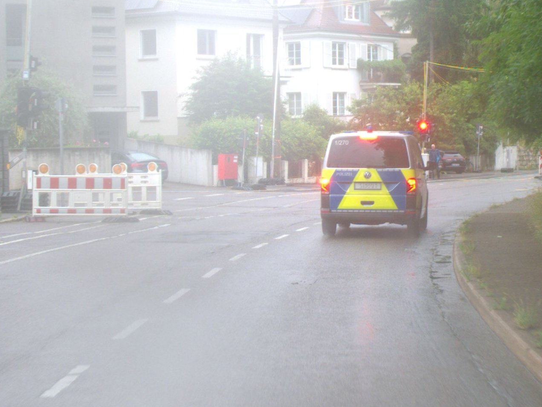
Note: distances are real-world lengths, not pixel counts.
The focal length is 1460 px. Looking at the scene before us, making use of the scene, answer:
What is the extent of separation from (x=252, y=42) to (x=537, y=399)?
217ft

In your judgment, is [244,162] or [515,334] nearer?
[515,334]

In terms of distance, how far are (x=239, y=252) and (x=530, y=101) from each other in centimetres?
637

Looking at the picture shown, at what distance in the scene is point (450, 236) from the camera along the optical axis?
26.6 m

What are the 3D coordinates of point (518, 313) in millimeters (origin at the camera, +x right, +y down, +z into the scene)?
(2229, 985, 13188)

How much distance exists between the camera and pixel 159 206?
3676cm

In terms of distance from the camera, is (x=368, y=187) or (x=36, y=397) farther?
(x=368, y=187)

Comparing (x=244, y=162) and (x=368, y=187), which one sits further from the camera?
(x=244, y=162)

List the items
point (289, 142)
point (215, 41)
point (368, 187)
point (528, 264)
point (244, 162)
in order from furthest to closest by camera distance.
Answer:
point (215, 41) > point (289, 142) > point (244, 162) > point (368, 187) > point (528, 264)

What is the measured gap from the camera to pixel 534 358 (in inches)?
427

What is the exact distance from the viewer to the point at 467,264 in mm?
19839

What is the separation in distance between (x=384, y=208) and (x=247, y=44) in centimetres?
4918

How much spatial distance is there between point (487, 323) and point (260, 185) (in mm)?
41078

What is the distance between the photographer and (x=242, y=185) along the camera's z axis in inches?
2178

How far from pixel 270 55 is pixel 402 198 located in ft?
161

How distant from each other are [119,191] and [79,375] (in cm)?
2326

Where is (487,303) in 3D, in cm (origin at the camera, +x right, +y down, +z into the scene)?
(222, 101, 1497)

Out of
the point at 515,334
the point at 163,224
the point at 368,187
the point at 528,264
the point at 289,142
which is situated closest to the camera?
the point at 515,334

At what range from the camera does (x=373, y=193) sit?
1040 inches

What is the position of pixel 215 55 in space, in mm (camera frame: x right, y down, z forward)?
(-2755, -7288, 72534)

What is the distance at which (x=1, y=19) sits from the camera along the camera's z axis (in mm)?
59873

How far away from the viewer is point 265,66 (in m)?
69.2

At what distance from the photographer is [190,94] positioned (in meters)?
71.4
